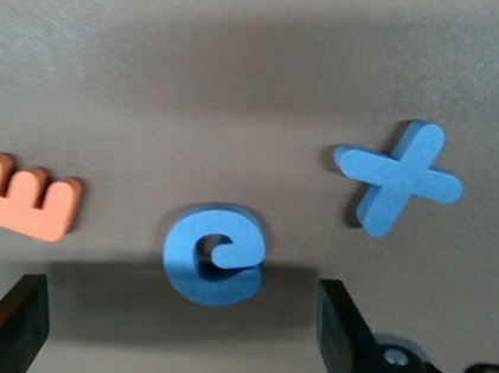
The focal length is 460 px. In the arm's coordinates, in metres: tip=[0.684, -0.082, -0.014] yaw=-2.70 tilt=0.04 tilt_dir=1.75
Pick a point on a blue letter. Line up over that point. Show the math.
Blue letter: pixel (228, 282)
Going straight down, the gripper lands at: (183, 300)
Offset right in the image ≈ 0.016 m
Offset up in the image ≈ 0.015 m
Image right, in the arm's axes = (cos(yaw), sin(yaw)) = (cos(-2.70), sin(-2.70)) = (-0.904, -0.427)
Image up, in the arm's axes = (-sin(yaw), cos(yaw)) = (0.427, -0.904)
Move = offset right · image right + offset up · image up = 0.016 · (-0.904, -0.427) + 0.015 · (0.427, -0.904) = (-0.008, -0.020) m
New position = tip + move = (0.684, -0.082) + (-0.008, -0.020) = (0.676, -0.102) m
Length of the move = √((-0.008)² + (-0.020)²) = 0.022 m
Lined up to begin with (within 0.02 m)? 0.022 ≥ 0.02, so no
